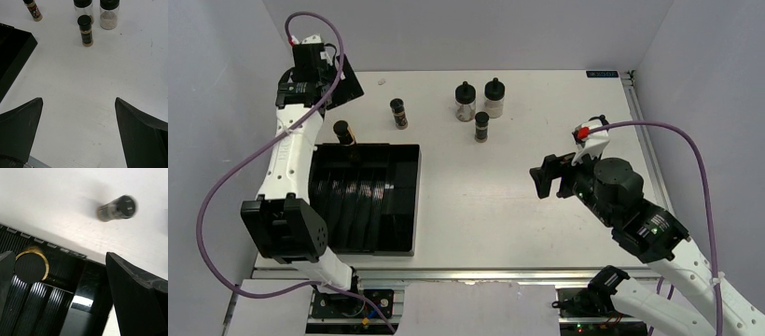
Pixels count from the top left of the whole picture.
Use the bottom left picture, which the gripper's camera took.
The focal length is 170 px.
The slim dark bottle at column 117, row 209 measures 4 centimetres across.
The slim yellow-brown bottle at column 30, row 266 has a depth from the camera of 21 centimetres.
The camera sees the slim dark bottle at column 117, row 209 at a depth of 30 centimetres.
